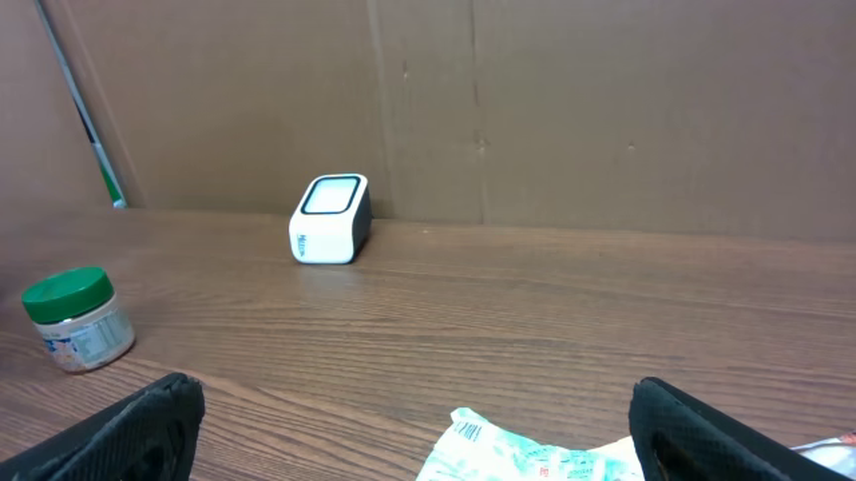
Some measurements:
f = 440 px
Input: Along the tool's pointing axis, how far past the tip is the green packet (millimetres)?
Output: 118
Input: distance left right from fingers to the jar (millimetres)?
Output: 324 left
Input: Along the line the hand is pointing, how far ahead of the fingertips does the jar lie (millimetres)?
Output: 258
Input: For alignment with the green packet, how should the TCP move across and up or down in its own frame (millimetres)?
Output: 34 right / 162 down
